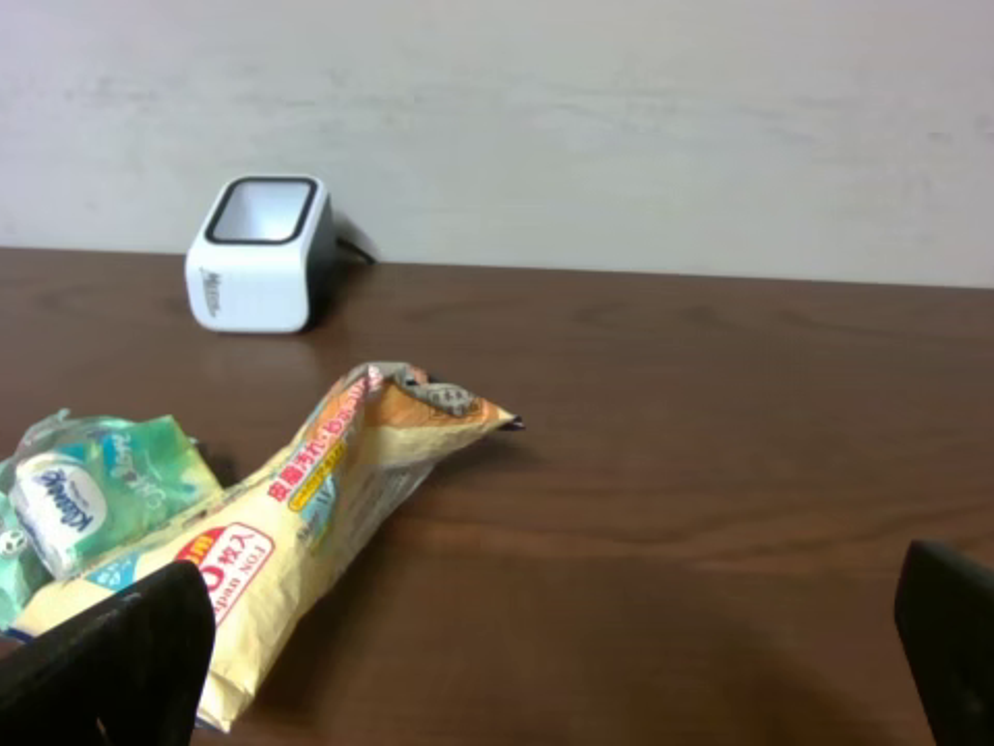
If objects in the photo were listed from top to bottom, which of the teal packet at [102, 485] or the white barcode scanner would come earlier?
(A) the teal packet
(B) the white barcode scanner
(B)
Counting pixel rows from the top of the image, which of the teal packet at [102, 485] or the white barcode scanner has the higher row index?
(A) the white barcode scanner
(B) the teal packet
(B)
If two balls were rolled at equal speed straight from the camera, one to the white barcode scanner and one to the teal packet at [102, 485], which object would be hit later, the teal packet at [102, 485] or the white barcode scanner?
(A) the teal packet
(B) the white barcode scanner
(B)
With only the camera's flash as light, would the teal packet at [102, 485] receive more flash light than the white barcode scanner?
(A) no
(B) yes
(B)
